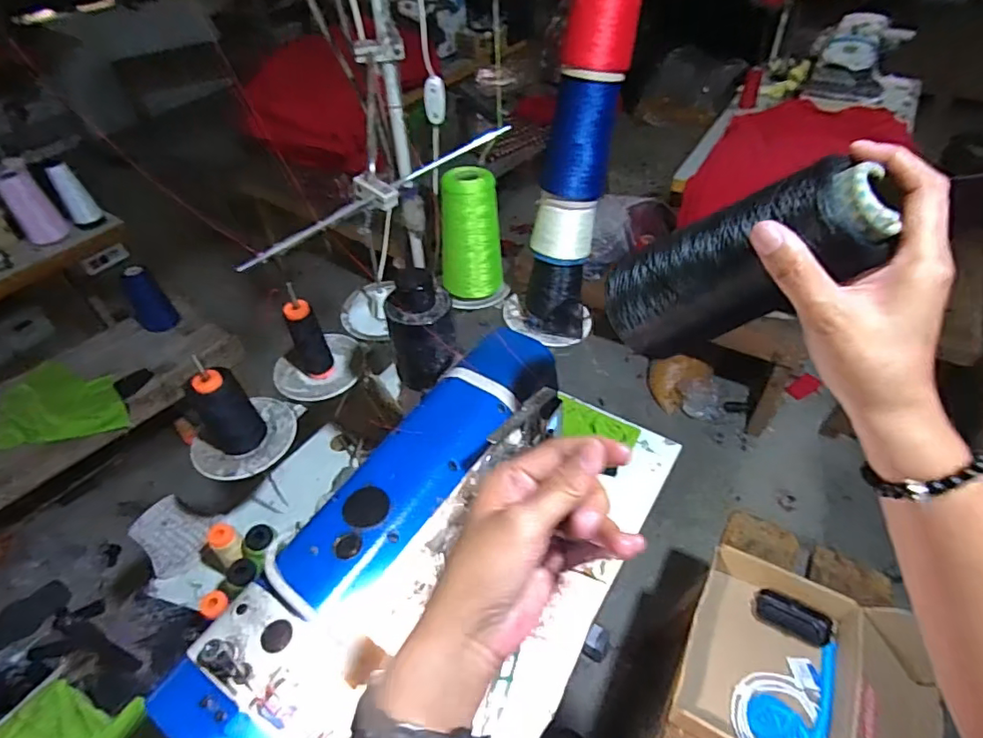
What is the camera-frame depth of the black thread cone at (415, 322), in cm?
59.3
